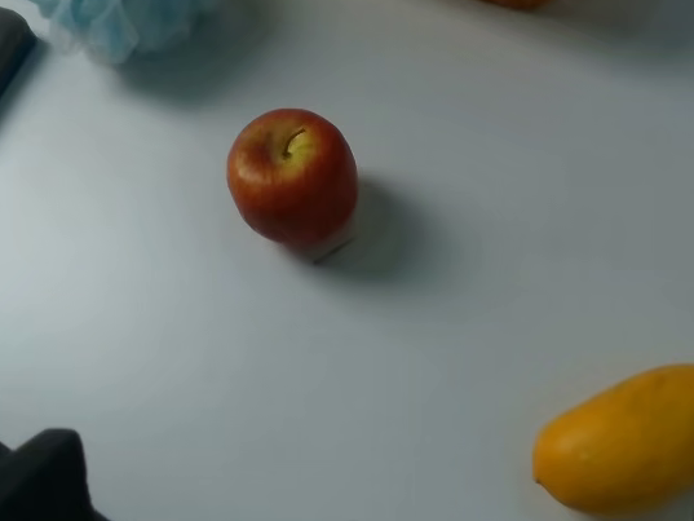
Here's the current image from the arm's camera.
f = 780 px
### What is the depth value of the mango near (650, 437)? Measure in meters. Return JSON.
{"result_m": 0.367}

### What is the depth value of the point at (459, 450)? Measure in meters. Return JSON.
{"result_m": 0.445}

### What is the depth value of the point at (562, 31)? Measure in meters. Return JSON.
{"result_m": 0.527}

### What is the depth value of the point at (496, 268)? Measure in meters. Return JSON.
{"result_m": 0.479}

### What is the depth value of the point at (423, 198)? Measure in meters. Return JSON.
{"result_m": 0.500}

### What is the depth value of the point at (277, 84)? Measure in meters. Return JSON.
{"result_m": 0.538}

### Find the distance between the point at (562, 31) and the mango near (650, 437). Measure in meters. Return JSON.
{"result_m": 0.285}

